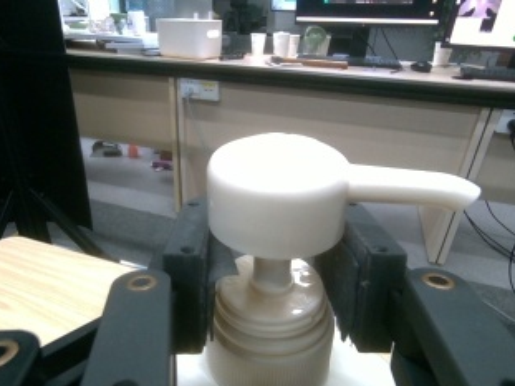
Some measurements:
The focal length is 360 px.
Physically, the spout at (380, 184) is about 1.1 inches in length.
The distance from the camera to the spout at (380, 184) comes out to 3.1 inches.
